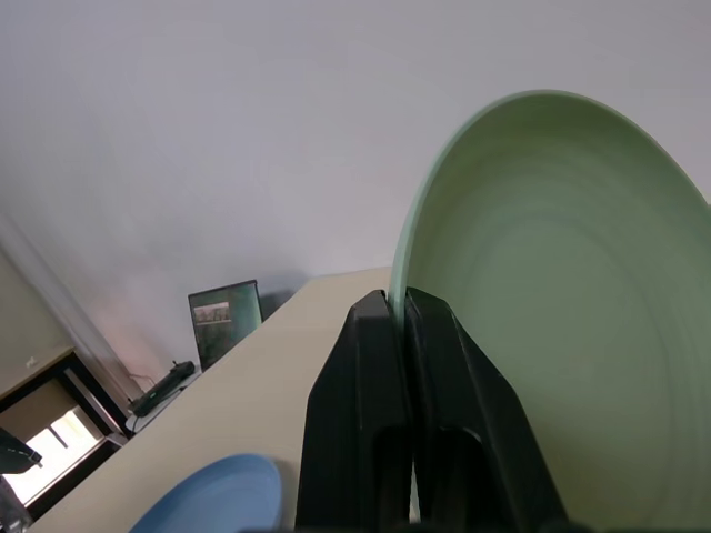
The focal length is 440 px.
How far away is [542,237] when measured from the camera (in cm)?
15.6

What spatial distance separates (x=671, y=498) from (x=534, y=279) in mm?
86

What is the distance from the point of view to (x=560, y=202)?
159 millimetres

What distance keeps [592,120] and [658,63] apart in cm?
39.1

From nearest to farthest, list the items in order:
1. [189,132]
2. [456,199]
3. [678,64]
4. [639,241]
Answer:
[456,199]
[639,241]
[678,64]
[189,132]

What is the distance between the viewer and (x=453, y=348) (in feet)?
0.24

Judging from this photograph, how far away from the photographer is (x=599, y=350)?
0.16 m

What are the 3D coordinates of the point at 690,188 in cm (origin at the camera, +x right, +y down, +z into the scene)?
(13.3, -3.1, 16.9)

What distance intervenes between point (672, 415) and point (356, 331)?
0.15 meters

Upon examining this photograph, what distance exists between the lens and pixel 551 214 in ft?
0.52

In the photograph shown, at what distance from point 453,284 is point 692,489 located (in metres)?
0.11

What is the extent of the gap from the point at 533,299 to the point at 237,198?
0.82m

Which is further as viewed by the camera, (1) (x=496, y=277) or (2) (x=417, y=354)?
(1) (x=496, y=277)

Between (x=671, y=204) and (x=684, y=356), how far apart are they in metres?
0.06

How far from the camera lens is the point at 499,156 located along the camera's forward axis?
14.0 centimetres

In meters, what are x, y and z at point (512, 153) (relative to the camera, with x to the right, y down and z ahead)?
(0.053, -0.037, 0.143)

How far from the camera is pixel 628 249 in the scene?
17.3cm

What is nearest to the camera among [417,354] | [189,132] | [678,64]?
[417,354]

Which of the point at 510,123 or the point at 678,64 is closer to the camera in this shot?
the point at 510,123

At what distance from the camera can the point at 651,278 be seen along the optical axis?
0.18 m

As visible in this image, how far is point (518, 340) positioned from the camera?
14.0cm

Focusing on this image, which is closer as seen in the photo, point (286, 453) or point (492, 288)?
point (492, 288)

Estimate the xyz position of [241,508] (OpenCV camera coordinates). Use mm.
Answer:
(-99, 219, 395)
